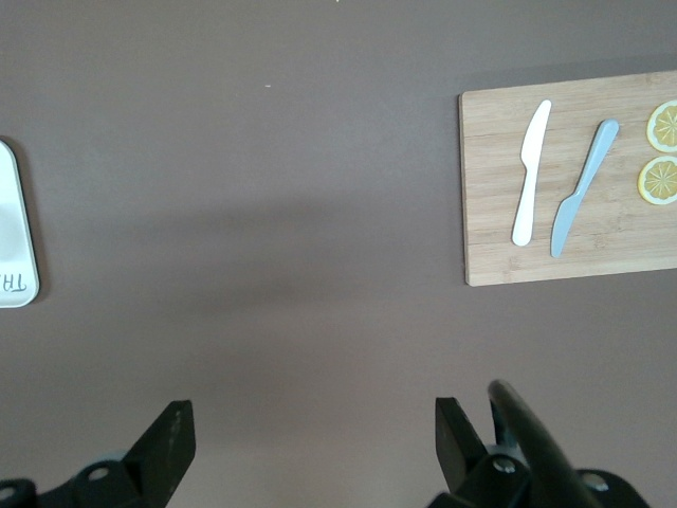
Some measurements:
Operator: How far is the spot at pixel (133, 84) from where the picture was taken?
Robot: ~49.2 centimeters
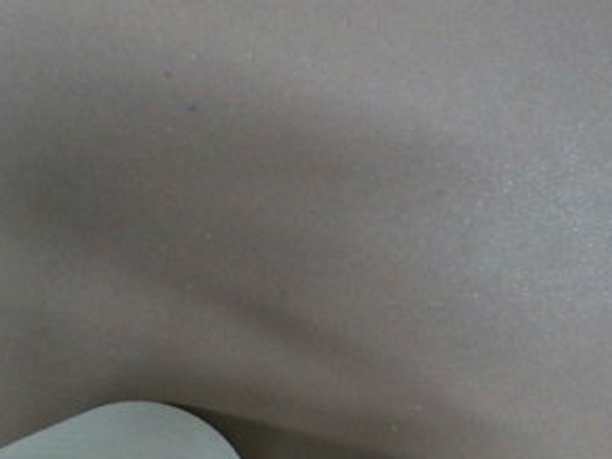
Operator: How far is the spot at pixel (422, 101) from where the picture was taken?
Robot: ~19.0 centimeters
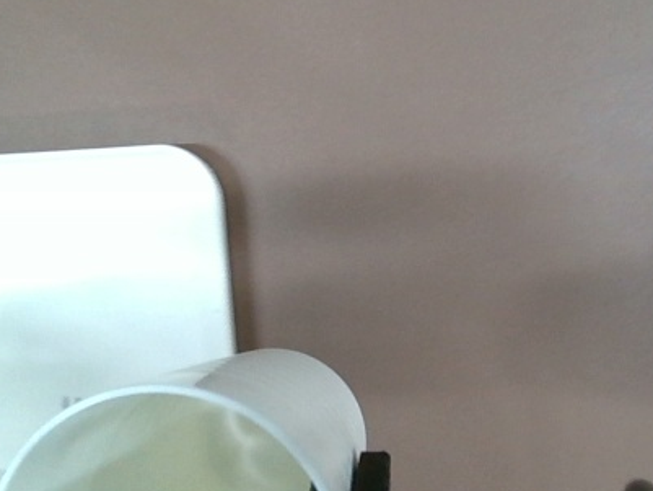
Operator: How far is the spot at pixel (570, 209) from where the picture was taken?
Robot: ~29.9 centimeters
